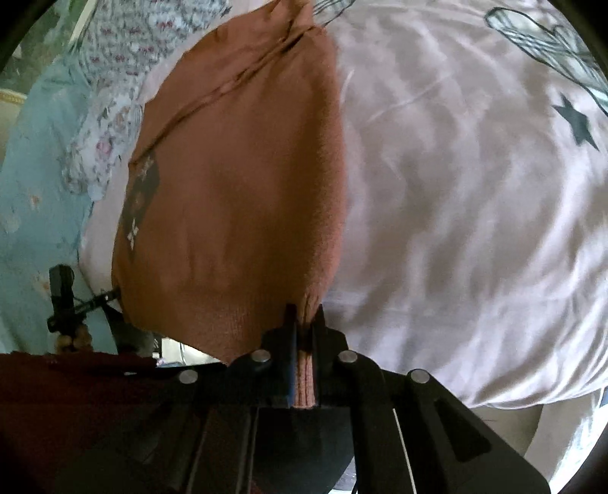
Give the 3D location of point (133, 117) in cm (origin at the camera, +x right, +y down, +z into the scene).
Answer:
(-52.4, -41.3, 49.8)

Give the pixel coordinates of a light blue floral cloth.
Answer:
(34,171)

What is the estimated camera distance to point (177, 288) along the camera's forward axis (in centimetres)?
22.4

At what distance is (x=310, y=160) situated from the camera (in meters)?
0.145

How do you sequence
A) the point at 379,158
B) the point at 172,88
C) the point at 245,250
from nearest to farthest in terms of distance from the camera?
1. the point at 379,158
2. the point at 245,250
3. the point at 172,88

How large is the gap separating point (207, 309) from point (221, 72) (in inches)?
13.48

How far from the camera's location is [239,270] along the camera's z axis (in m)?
0.173

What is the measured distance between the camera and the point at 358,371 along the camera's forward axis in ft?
0.232

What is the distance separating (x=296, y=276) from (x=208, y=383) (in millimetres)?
80

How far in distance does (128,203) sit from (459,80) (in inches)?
21.65

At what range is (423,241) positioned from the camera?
0.337 feet

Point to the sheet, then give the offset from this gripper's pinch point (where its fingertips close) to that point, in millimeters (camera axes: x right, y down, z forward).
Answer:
[475, 190], offset (85, -66, -40)

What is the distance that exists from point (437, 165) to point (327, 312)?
100mm

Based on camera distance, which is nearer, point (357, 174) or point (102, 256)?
point (357, 174)

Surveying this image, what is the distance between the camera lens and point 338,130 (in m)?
0.137

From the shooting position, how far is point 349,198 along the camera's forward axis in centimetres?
12.9

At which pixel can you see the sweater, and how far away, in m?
(236,198), 0.192 m

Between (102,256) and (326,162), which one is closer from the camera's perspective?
(326,162)

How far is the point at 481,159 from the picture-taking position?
0.088 meters

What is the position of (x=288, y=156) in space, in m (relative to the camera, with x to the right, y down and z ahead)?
(-0.010, -0.069, 0.162)
